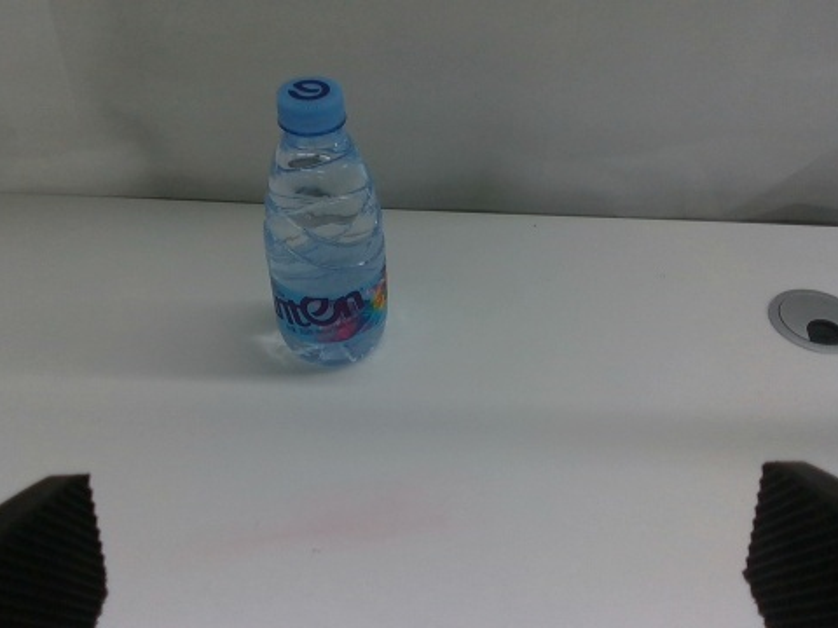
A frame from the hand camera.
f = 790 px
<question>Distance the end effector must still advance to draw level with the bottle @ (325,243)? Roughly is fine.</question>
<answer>Something like 29 centimeters.</answer>
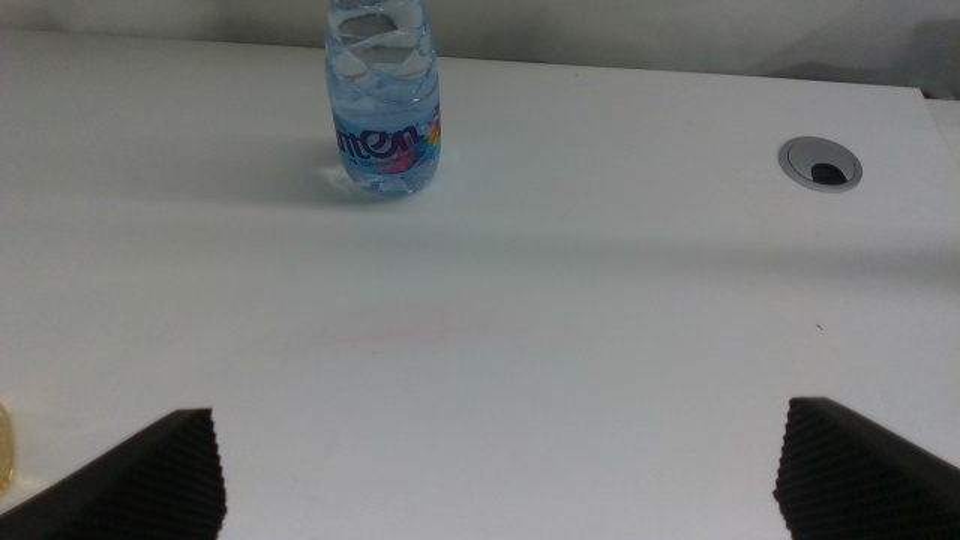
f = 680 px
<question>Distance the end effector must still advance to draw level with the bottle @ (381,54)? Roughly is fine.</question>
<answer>Something like 29 centimeters.</answer>
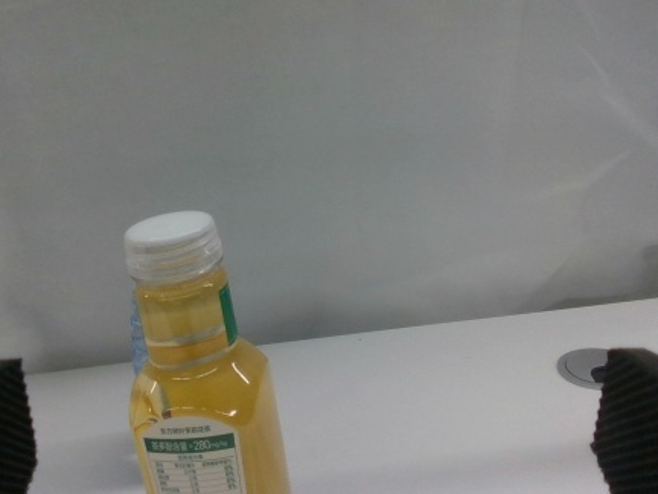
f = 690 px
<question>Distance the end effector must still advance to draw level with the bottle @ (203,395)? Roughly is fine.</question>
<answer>Something like 14 centimeters.</answer>
